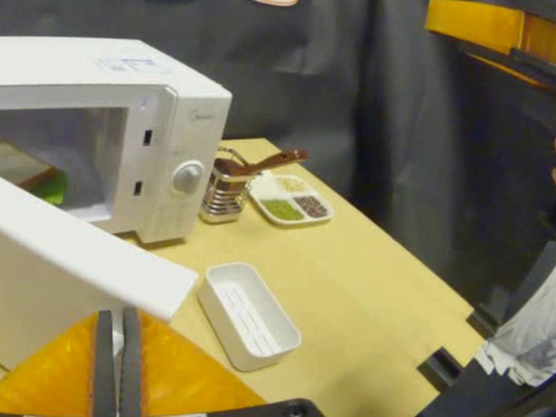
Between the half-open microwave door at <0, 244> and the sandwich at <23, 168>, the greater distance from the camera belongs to the sandwich.
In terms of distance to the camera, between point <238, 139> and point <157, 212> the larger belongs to point <238, 139>.
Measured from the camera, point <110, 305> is 14 centimeters away.
